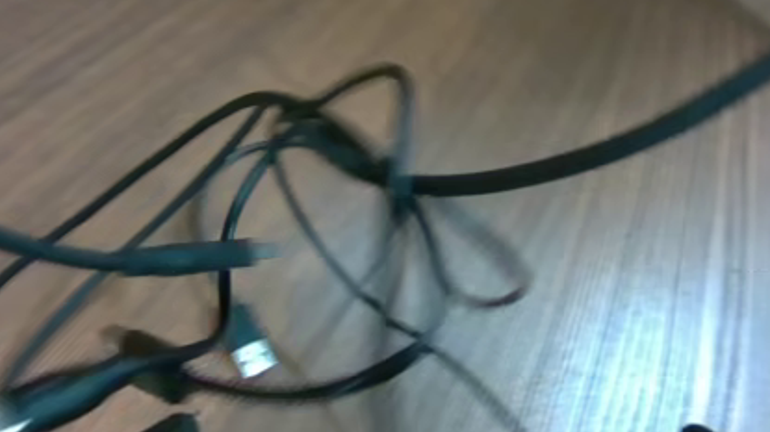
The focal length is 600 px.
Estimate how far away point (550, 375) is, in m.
0.32
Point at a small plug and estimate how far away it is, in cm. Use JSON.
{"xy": [245, 340], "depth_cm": 26.1}
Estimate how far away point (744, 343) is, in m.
0.40
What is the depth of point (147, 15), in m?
0.32
